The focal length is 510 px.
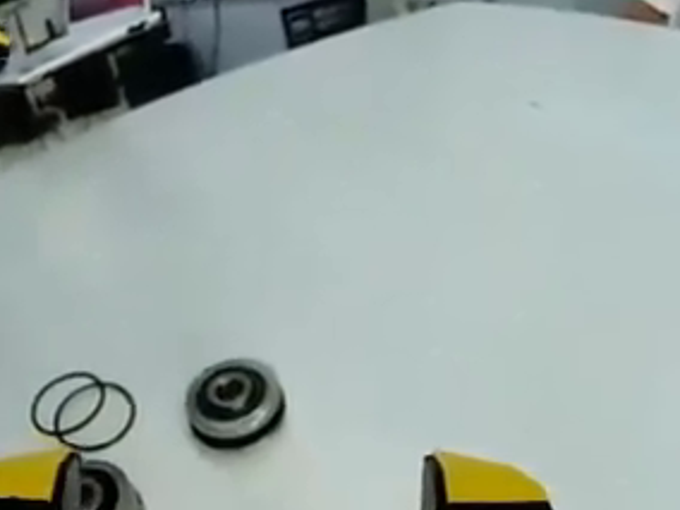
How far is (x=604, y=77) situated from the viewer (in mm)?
535

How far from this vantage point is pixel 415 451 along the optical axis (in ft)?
0.64

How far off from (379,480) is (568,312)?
0.13 m

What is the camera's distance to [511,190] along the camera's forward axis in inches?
13.85

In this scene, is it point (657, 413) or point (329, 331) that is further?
point (329, 331)

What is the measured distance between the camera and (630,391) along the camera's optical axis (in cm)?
19.8

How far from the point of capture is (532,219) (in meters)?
0.32

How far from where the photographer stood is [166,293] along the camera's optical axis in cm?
29.9

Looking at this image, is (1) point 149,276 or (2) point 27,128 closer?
(1) point 149,276

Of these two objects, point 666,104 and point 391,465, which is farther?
point 666,104

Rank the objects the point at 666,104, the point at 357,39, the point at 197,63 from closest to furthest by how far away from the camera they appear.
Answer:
the point at 666,104
the point at 357,39
the point at 197,63

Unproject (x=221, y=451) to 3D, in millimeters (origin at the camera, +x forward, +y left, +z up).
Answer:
(203, 48, -86)

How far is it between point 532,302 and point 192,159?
0.35 metres

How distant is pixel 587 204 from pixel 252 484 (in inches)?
10.84

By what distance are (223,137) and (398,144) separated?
0.19 meters

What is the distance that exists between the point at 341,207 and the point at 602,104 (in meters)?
0.32

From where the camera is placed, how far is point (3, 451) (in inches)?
7.87

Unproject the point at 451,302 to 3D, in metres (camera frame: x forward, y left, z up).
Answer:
(0.265, -0.060, -0.026)

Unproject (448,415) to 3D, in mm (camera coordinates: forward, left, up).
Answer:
(208, -48, -69)

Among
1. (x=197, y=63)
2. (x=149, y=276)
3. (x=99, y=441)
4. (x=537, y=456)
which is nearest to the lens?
(x=537, y=456)

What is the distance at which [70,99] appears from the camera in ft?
10.84

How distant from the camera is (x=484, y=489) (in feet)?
0.27

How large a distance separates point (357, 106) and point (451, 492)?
1.617ft
